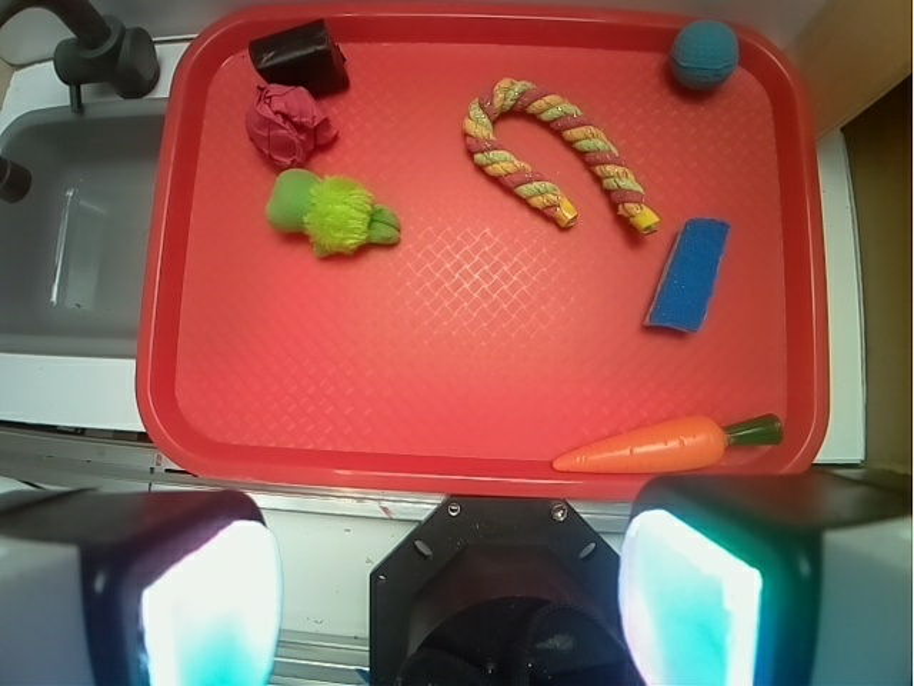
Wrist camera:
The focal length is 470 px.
Q1. Looking at this picture, how long is the black box in inches?
A1. 1.9 in

Q2. Looking at the red ball, how wide is it in inches?
A2. 1.8 in

